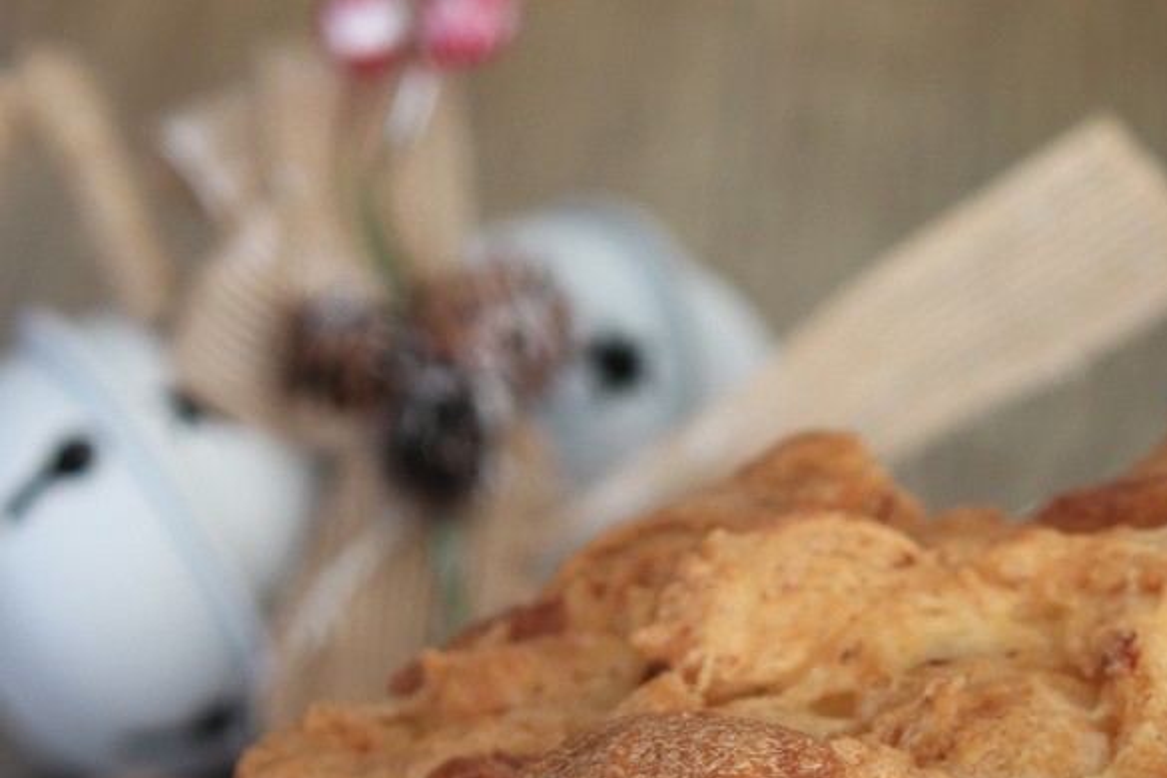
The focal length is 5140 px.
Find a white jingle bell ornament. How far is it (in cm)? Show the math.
Location: (629, 330)
Opposite edges: (577, 200), (669, 427)
Size in the image = sqrt((669 - 577)**2 + (427 - 200)**2) = 245 px
Actual size ~ 3.3 cm
Distance from the camera = focal length * actual size / size in the image = 5140 * 3.3 / 245 = 69.2 cm
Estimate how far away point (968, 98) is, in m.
0.90
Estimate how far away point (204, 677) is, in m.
0.65
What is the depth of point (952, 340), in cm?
65.1
